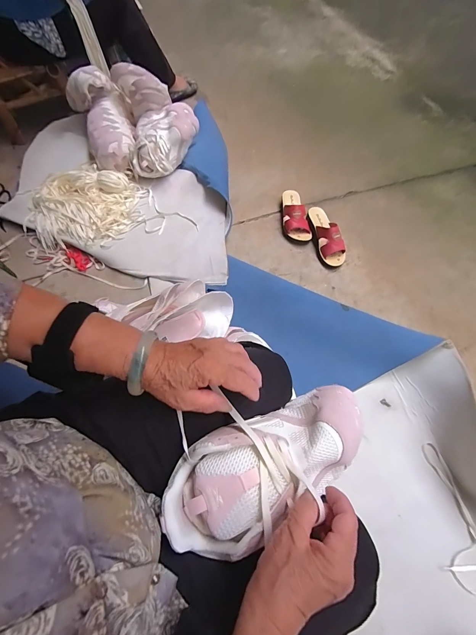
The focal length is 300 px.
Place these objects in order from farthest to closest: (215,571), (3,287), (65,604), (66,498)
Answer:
(215,571)
(3,287)
(66,498)
(65,604)

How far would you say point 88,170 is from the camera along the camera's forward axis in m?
0.996

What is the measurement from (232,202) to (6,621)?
1.085 m

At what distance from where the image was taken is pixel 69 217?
941mm

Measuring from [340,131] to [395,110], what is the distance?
327 millimetres

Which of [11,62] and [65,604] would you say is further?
[11,62]

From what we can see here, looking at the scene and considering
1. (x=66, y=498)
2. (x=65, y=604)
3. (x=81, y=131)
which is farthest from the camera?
(x=81, y=131)

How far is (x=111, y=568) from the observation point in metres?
0.238

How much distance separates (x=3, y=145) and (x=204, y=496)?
1.450 meters

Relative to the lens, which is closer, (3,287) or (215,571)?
(3,287)

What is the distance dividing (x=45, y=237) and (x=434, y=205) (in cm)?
134.4

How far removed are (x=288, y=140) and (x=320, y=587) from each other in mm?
1390

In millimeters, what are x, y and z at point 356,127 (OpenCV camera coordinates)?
(508, -813, 1282)

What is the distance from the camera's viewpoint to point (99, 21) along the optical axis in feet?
3.266

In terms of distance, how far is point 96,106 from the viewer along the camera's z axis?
1.055 metres

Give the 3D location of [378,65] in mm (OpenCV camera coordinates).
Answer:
(702, -1261, 1500)

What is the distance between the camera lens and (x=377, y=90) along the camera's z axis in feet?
4.642

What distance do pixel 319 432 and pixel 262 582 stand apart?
0.472 ft

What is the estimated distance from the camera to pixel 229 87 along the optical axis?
1.354m

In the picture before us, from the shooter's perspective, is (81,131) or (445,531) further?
(81,131)

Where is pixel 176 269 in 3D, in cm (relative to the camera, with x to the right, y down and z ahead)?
(-18.7, -14.7, 91.2)

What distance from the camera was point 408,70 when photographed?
149.6 cm

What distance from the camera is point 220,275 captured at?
903 mm
